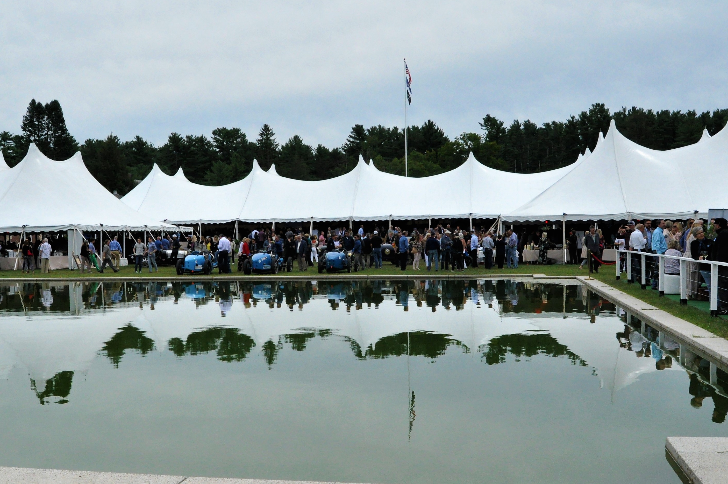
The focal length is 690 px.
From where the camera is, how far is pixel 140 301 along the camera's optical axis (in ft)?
53.8

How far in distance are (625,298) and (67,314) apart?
11.4 meters

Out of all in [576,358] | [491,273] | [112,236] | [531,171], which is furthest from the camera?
[531,171]

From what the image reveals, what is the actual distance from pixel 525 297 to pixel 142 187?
27.8 metres

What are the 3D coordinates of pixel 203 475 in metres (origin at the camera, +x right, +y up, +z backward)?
(-1.10, -1.61, -4.77)

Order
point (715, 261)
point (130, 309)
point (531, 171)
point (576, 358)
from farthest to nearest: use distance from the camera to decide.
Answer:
point (531, 171) → point (130, 309) → point (715, 261) → point (576, 358)

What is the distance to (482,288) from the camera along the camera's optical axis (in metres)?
17.7

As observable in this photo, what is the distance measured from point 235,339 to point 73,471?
5.77m

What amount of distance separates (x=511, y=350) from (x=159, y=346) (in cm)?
496

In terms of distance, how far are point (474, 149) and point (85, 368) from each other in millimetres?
72239

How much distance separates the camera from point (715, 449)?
463 cm

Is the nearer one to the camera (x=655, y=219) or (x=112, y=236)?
(x=655, y=219)

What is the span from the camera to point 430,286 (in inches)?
735

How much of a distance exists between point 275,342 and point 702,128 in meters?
65.1

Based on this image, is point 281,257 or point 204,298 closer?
point 204,298

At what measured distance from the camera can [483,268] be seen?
83.0 feet

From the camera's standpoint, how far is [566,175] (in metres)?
27.0

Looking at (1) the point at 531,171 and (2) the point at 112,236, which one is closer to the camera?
(2) the point at 112,236

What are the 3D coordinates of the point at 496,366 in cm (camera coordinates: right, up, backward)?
(156, -146, -801)

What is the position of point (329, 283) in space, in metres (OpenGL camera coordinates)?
(-1.01, -1.23, -20.23)

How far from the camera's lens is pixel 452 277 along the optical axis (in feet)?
69.9

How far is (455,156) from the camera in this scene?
75.1 meters

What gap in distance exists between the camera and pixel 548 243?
2659cm
